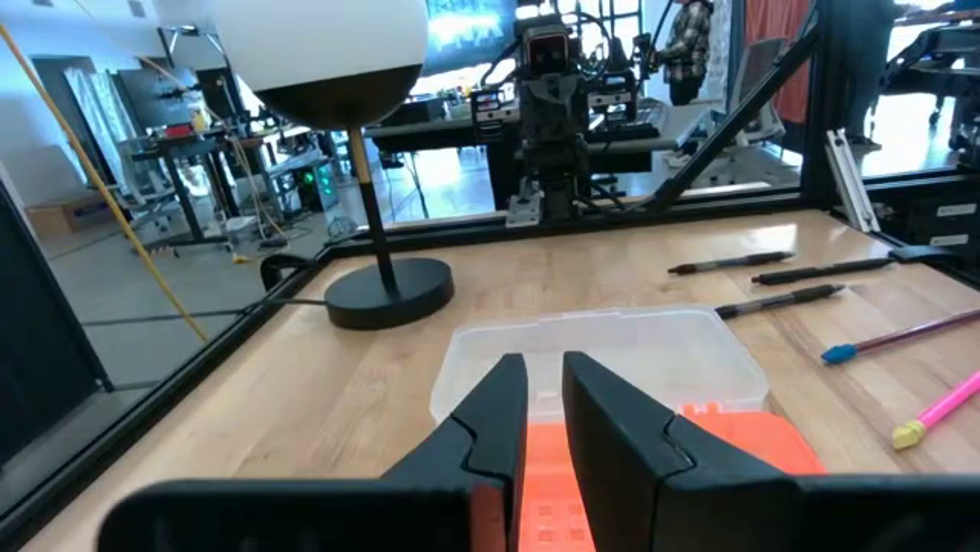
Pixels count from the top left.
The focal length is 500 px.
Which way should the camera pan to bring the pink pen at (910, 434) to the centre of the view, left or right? right
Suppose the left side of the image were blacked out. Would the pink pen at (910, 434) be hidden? no
